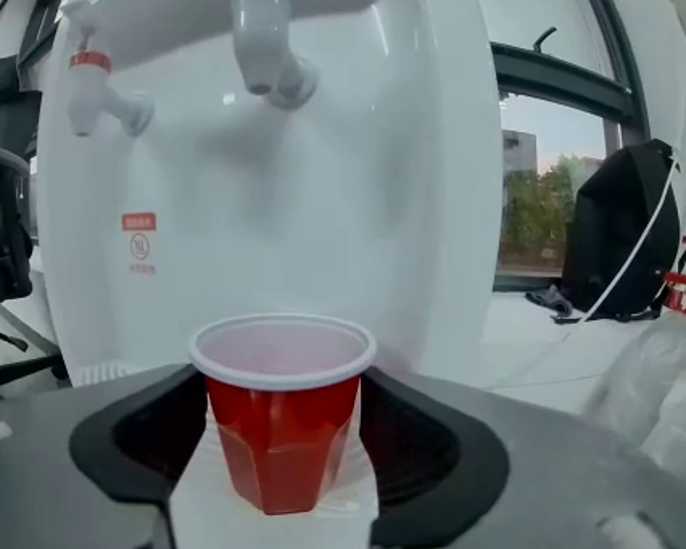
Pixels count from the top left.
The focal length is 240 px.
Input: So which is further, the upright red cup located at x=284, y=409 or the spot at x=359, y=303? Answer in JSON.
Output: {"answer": "spot at x=359, y=303"}
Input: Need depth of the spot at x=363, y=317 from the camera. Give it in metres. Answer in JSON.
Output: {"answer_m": 0.128}
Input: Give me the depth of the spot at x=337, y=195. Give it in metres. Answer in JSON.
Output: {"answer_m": 0.115}
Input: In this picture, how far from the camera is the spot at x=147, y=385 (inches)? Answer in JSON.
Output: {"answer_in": 2.1}
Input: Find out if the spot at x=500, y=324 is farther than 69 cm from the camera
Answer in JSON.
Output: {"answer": false}
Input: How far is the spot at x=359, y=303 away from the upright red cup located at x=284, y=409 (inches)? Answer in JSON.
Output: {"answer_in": 2.7}
